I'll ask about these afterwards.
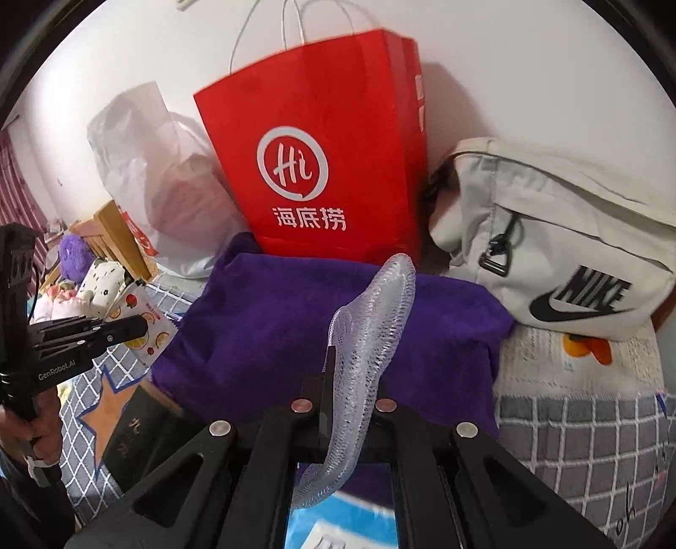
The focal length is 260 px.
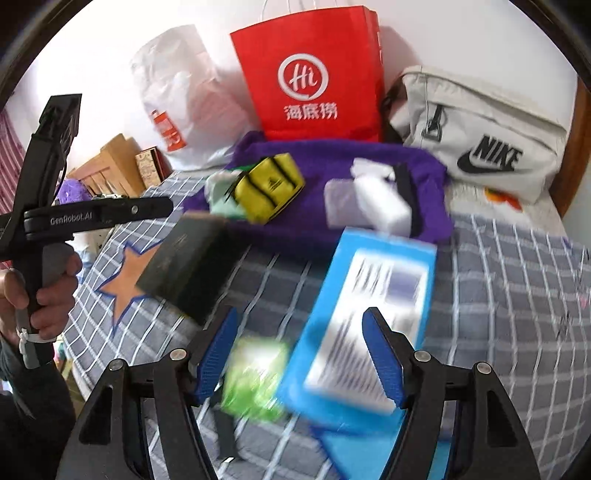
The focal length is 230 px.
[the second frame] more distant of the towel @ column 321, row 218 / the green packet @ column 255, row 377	The towel.
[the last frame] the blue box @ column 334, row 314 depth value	15.8 cm.
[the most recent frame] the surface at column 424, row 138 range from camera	28.5 cm.
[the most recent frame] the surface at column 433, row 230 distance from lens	21.2 cm.
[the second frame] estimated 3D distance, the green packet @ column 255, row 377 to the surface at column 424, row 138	38.4 cm.
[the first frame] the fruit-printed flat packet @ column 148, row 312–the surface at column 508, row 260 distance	32.4 cm.
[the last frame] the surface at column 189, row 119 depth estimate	32.3 cm.
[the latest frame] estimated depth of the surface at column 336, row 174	33.9 cm.
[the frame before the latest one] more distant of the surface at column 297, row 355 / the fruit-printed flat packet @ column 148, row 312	The surface at column 297, row 355.
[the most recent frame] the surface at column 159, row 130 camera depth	36.6 cm.
